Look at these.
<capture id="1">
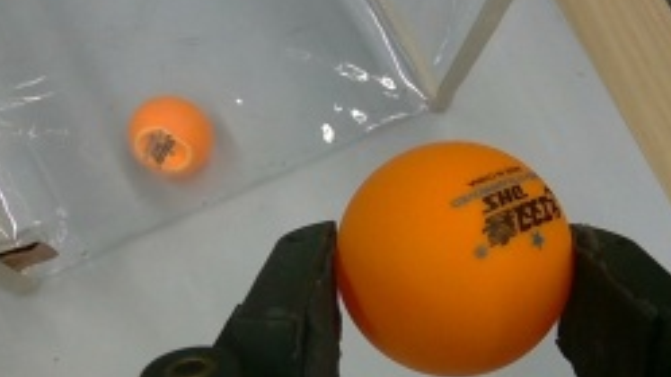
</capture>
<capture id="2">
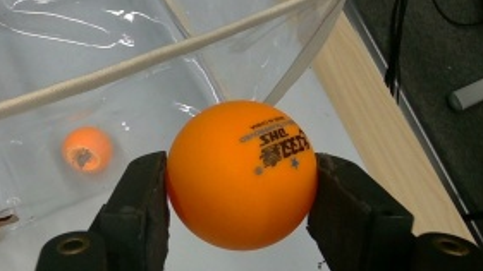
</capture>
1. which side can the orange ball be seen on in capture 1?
left
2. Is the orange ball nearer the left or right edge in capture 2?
left
